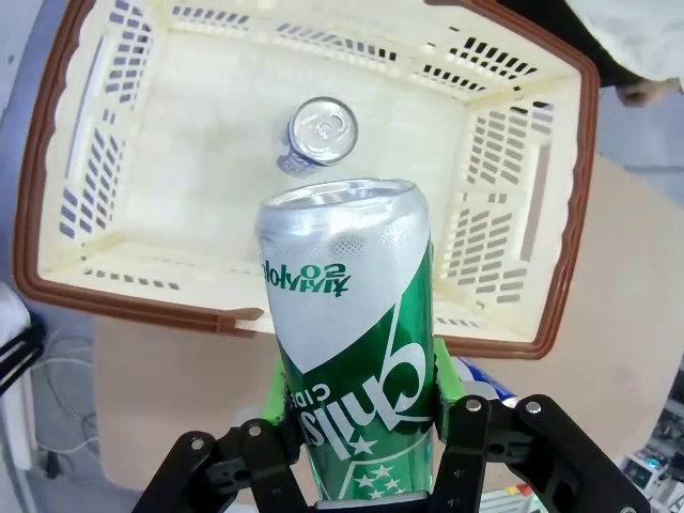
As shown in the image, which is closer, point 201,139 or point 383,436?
point 383,436

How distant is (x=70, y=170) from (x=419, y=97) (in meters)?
0.367

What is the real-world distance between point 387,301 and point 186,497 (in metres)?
0.072

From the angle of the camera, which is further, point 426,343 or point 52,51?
point 52,51

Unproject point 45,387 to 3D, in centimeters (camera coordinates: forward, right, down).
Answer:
(107.9, -110.6, 46.0)

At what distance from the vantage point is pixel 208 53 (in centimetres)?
35.2

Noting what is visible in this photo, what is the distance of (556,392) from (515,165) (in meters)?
0.428

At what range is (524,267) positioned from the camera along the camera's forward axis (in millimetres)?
310

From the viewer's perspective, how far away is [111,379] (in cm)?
38.6

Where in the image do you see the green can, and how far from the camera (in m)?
(347, 278), 0.094 m

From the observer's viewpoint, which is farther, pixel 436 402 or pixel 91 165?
pixel 91 165

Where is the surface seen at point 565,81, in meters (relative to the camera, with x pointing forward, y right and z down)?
(0.270, 0.191, -0.156)

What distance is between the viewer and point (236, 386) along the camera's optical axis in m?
0.425

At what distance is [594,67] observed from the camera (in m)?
0.244

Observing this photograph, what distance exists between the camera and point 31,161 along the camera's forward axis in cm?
16.3

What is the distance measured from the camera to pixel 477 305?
369 mm

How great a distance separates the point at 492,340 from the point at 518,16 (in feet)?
0.789

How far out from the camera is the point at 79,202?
9.55 inches
